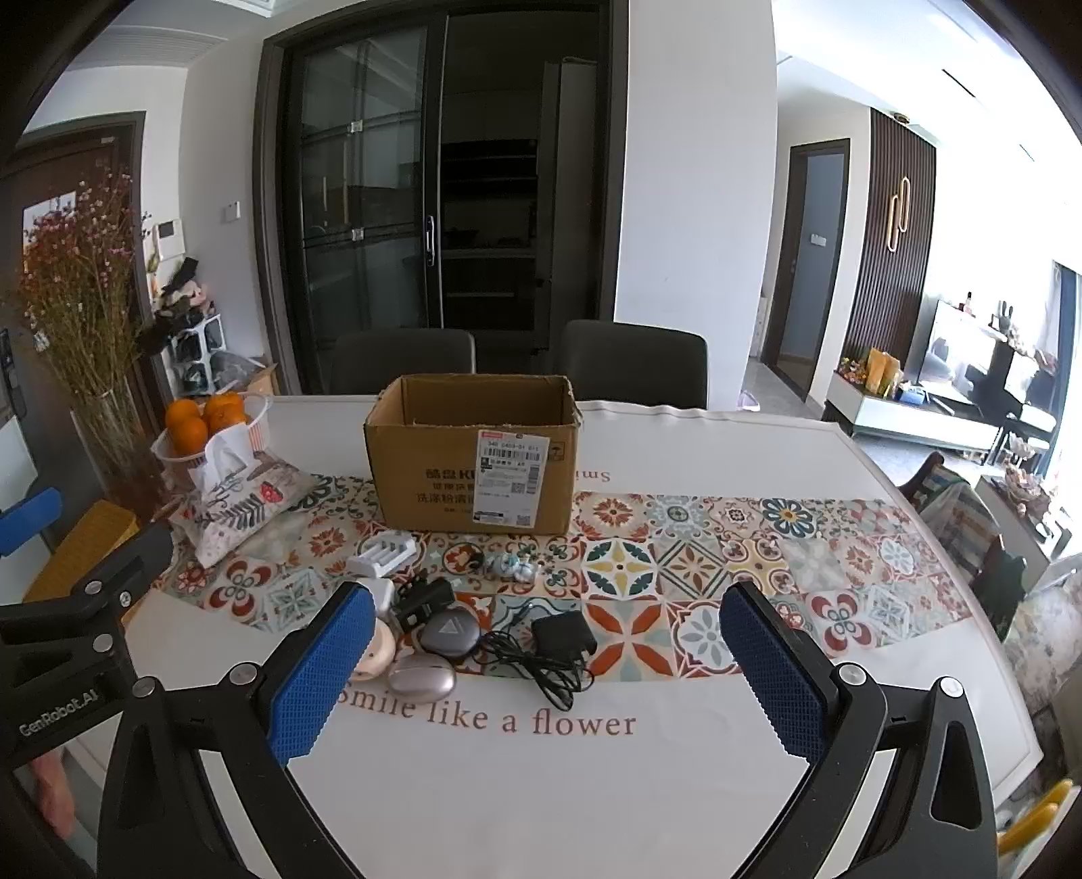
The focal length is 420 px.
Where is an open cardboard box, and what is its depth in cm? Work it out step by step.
Position in the image: (473, 453)
Opposite edges: (366, 450), (575, 456)
Span in the image = sqrt((575 - 366)**2 + (456 - 450)**2) = 209 px
Actual span ~ 23.3 cm
Distance from the camera = focal length * actual span / span in the image = 420 * 23.3 / 209 = 46.8 cm
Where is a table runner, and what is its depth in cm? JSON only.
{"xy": [710, 548], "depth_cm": 50.1}
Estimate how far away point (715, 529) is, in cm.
53.0
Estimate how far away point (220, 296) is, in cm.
145.6
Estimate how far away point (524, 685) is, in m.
0.346
